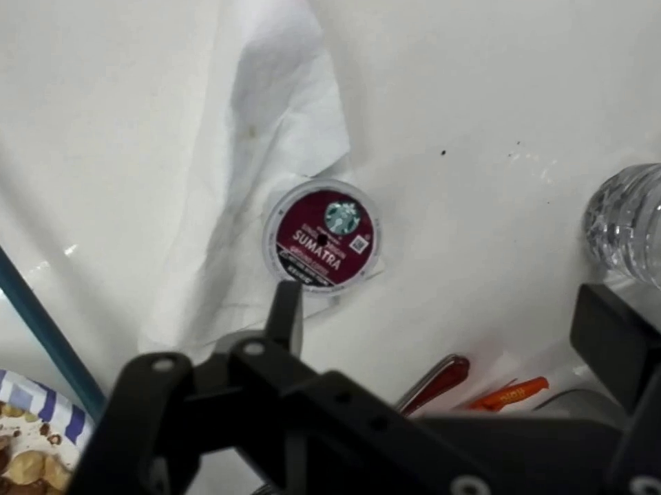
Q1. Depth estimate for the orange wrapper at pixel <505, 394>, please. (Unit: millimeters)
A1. 269 mm

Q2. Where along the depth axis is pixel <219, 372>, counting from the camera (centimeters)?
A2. 11.5 cm

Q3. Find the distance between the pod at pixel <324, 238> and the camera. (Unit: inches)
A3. 8.0 in

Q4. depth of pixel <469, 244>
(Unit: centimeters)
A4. 27.0 cm

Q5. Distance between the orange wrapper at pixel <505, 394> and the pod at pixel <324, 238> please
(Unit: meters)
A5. 0.144 m

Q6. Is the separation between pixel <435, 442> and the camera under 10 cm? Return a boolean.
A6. true

